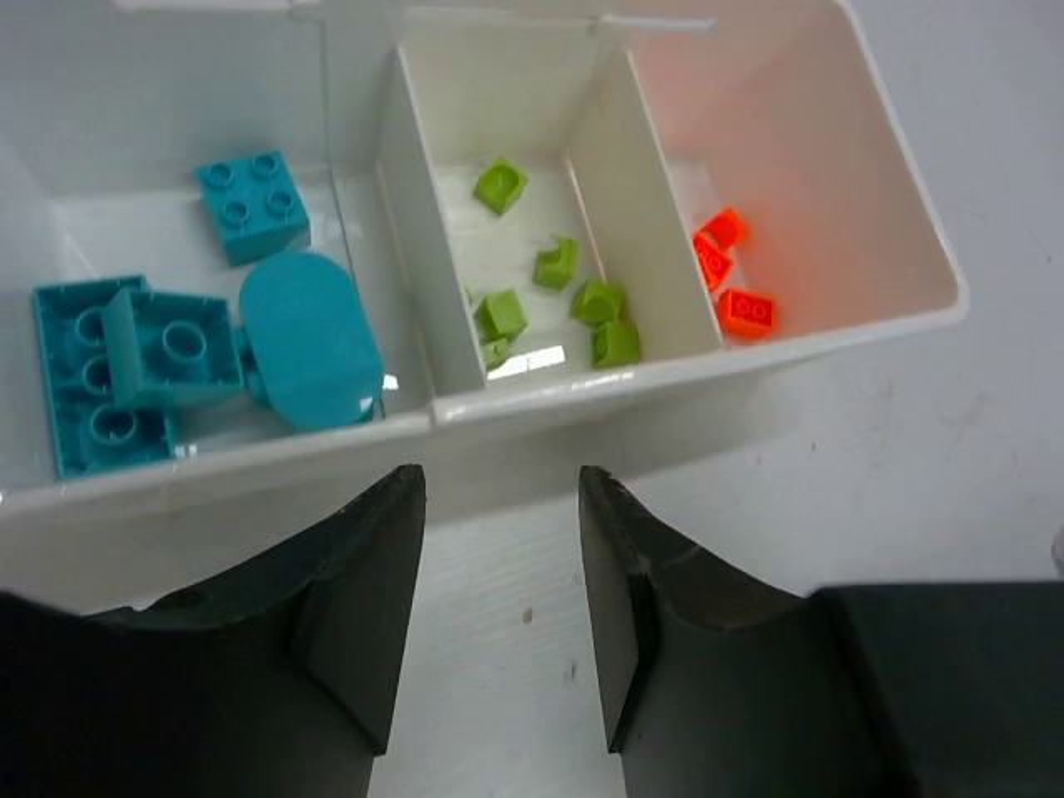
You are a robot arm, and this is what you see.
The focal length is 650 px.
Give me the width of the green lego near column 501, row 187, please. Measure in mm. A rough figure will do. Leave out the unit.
17
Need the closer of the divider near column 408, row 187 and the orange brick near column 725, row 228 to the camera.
divider
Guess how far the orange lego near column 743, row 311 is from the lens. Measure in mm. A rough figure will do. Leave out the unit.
298
